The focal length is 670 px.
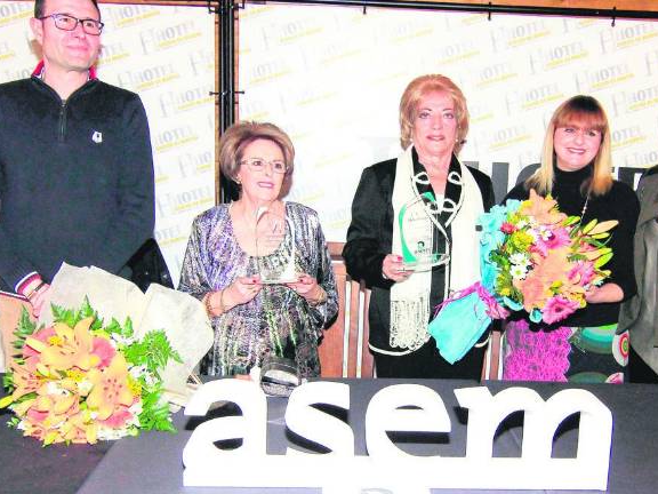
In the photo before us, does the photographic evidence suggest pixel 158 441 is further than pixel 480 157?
No

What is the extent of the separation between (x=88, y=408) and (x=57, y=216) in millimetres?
1069

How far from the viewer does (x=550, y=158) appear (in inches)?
101

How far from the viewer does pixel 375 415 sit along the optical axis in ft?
4.63

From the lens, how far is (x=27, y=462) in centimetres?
143

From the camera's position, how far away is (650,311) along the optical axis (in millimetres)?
2449

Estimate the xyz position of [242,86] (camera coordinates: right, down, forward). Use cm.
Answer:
(-43, -81, 341)

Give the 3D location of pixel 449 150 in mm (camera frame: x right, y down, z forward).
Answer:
(474, -379, 2611)

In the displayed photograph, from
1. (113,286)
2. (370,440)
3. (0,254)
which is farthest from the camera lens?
(0,254)

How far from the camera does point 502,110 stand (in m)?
3.46

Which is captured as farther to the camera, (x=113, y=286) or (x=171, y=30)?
(x=171, y=30)

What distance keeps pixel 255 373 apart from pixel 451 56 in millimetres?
2236

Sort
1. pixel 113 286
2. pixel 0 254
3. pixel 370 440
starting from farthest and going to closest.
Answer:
pixel 0 254
pixel 113 286
pixel 370 440

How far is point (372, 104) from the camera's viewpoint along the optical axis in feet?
11.4

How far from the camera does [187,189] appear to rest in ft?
11.4

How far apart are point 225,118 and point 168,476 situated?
2.27 metres

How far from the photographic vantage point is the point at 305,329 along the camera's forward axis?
2.50 meters

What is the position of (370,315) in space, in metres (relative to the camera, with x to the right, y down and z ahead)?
(0.17, 0.27, 2.66)

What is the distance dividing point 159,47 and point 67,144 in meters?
1.20

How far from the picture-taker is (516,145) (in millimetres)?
3476

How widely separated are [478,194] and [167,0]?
1863mm

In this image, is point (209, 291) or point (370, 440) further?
point (209, 291)

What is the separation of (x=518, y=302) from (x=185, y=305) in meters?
1.01
